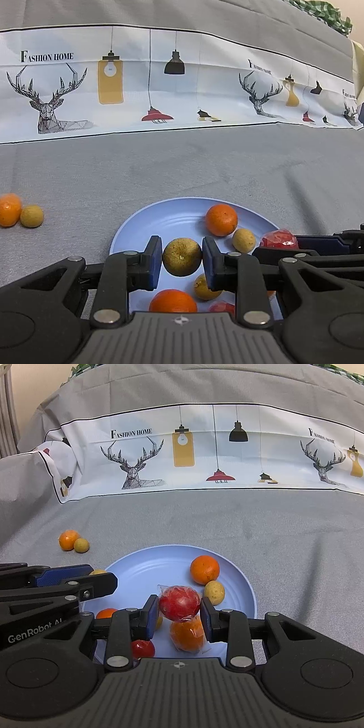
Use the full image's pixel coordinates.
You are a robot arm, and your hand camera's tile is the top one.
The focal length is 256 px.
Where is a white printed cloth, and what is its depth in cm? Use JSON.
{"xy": [156, 89], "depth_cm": 62.6}
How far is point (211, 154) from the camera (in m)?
0.484
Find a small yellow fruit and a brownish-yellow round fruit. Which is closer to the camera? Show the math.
Small yellow fruit: at (32, 216), depth ≈ 24.8 cm
Brownish-yellow round fruit: at (182, 257), depth ≈ 13.2 cm
Depths: 13.2 < 24.8
Closer: brownish-yellow round fruit
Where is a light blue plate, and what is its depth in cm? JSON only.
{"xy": [170, 222], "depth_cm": 29.6}
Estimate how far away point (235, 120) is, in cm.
67.5
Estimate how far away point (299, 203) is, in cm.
38.7
